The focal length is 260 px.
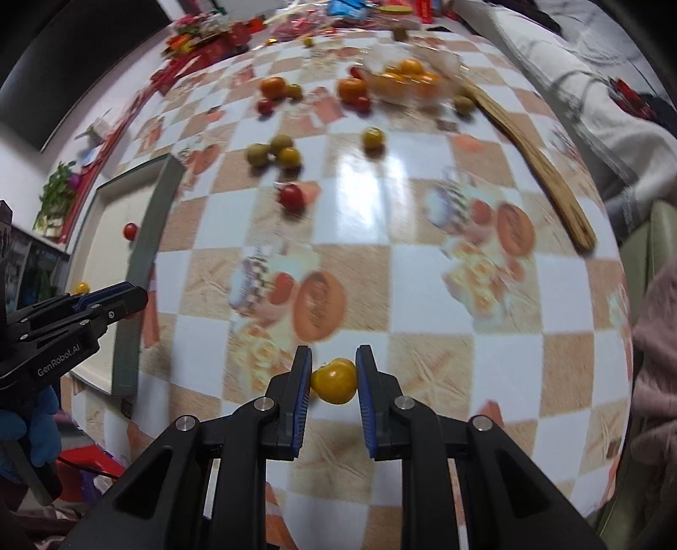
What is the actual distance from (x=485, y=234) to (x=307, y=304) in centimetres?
15.4

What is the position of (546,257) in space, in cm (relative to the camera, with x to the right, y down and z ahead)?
(18.3, -2.7, 16.4)

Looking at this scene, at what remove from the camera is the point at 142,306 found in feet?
0.530

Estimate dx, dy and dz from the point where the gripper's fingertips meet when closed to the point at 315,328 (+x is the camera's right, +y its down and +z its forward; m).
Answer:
(-0.013, -0.007, 0.060)

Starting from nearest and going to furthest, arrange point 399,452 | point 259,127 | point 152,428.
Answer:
point 399,452 → point 152,428 → point 259,127

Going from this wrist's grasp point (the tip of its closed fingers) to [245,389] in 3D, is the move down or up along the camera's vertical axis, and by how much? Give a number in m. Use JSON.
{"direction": "down", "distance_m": 0.042}

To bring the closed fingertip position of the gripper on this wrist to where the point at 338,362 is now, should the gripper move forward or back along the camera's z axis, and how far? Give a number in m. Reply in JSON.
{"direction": "back", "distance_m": 0.020}

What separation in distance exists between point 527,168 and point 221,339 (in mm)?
337

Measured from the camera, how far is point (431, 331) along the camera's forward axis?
0.564ft

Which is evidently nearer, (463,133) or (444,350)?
(444,350)

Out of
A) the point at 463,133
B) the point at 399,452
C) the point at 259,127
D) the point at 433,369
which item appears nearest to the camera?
the point at 399,452

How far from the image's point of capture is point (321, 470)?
157 millimetres

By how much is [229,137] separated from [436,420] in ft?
1.177

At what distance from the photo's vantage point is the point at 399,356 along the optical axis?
0.564 feet

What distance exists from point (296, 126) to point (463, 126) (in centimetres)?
19.0

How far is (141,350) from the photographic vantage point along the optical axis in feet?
0.713

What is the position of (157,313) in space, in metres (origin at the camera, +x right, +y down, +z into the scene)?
(-0.180, 0.025, 0.224)

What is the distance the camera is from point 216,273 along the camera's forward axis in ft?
0.723

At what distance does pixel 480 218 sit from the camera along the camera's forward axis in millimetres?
186

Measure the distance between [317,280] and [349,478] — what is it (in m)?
0.153

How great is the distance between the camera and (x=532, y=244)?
0.558ft

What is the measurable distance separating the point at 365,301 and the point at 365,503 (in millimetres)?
155

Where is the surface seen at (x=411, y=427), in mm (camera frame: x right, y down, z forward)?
(22, 38, 62)

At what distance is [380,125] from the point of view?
235mm

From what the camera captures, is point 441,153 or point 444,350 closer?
point 444,350

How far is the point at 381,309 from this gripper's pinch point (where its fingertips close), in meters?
0.067

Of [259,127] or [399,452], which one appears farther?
[259,127]
